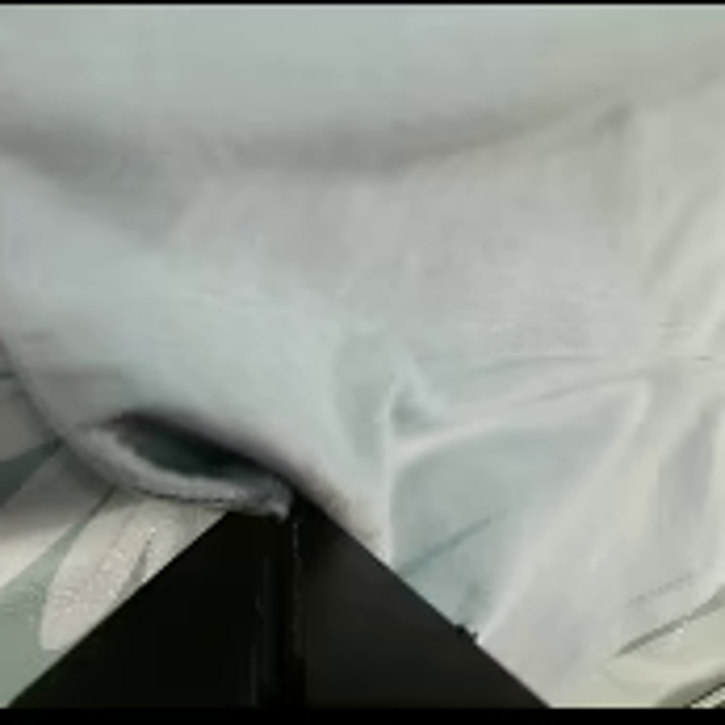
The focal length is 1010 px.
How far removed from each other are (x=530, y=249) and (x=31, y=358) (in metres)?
0.094

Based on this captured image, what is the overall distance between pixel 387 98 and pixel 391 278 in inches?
1.23

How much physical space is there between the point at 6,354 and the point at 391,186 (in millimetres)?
62

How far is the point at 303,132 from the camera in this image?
13.2 centimetres

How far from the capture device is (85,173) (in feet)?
0.375

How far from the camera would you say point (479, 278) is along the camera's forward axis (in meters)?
0.174

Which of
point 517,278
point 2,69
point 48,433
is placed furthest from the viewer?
point 517,278

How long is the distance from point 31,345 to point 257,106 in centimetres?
4.1

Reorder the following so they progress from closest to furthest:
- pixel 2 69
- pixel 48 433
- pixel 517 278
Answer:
1. pixel 2 69
2. pixel 48 433
3. pixel 517 278

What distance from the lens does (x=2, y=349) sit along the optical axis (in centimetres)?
11.8

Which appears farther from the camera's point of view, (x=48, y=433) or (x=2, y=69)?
(x=48, y=433)

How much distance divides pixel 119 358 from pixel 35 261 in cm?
1.7

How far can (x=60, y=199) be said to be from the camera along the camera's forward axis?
0.373 feet

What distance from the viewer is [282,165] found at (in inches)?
5.26

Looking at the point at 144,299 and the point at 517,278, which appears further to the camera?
the point at 517,278

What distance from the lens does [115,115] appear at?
0.368ft

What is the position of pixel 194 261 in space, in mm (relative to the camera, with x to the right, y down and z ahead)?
(-22, -13, 130)

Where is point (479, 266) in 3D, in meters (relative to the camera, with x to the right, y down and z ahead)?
(0.020, -0.016, 0.173)

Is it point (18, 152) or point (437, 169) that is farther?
point (437, 169)

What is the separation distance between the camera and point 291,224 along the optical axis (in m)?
0.140

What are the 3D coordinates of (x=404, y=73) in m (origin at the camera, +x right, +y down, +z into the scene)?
(0.006, -0.039, 0.138)

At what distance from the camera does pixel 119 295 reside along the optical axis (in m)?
0.123
